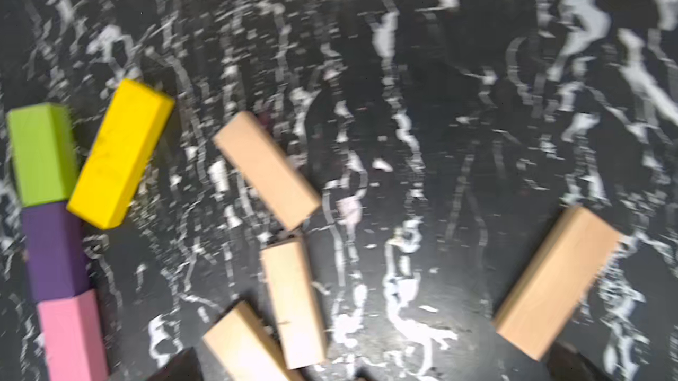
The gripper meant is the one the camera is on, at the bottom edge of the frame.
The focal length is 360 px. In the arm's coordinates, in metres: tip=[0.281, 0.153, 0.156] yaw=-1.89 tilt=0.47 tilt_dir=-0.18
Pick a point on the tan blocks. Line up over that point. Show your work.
Tan blocks: at (292, 304)
Going straight down, the gripper lands at: (396, 245)
Offset right in the image ~ -0.067 m
Offset up in the image ~ -0.034 m
Image right, in the arm's axes = (cos(yaw), sin(yaw)) = (cos(-1.89), sin(-1.89)) = (-0.314, -0.949)
Image up, in the arm's axes = (-sin(yaw), cos(yaw)) = (0.949, -0.314)
Move = offset right * image right + offset up * image up = -0.067 * (-0.314, -0.949) + (-0.034) * (0.949, -0.314) = (-0.011, 0.074) m
Target = tip + move = (0.281, 0.153) + (-0.011, 0.074) = (0.270, 0.227) m
Length of the move = sqrt((-0.011)**2 + 0.074**2) = 0.075 m
Already lined up (within 0.02 m)? 0.075 >= 0.02, so no
